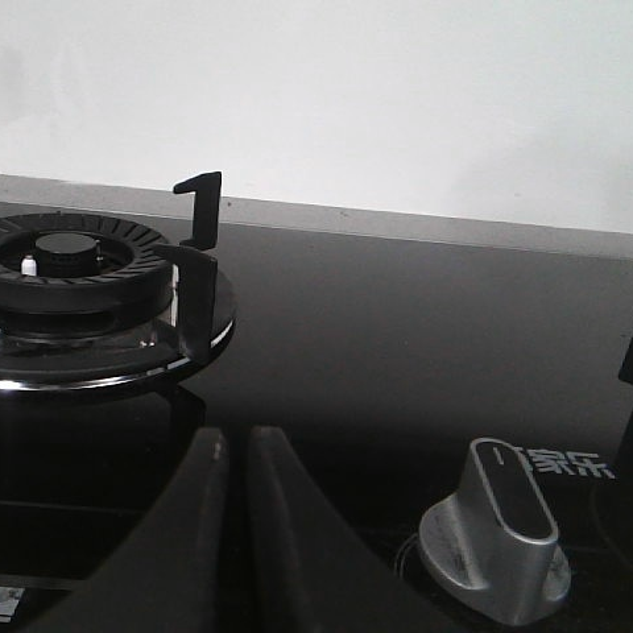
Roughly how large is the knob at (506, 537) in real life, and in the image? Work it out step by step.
Actual size ≈ 3.8 cm
Opposite edges: (464, 602), (539, 488)
Apparent size = √((539 − 464)² + (602 − 488)²) = 136 px
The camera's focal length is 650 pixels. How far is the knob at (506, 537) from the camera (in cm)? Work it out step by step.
Distance = focal length × actual size ÷ apparent size = 650 × 3.8 ÷ 136 = 18.2 cm
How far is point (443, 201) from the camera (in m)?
0.59
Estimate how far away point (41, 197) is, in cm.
54.3
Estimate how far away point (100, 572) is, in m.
0.07
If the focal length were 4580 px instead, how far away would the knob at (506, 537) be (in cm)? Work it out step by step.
Distance = focal length × actual size ÷ apparent size = 4580 × 3.8 ÷ 136 = 128.0 cm
